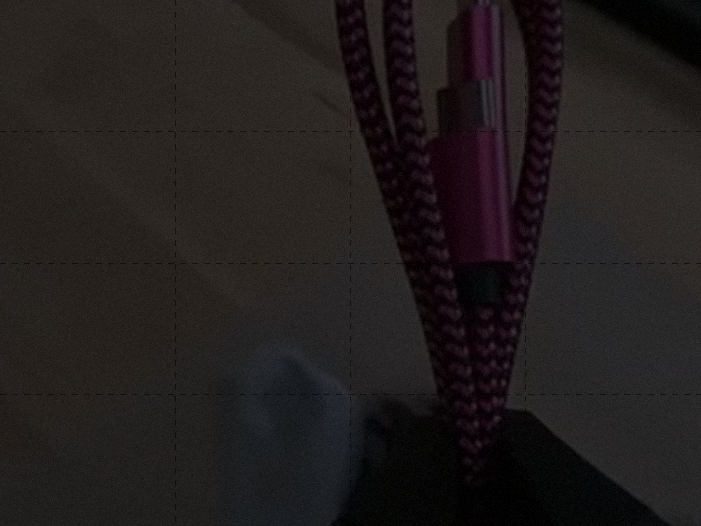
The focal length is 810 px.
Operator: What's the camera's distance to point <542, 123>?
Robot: 4.1 inches
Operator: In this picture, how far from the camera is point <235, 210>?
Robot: 10.0 inches
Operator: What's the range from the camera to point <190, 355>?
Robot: 8.8 inches
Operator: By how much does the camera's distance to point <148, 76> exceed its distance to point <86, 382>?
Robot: 2.8 inches
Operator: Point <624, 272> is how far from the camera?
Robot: 9.6 inches
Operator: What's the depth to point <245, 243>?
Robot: 9.7 inches
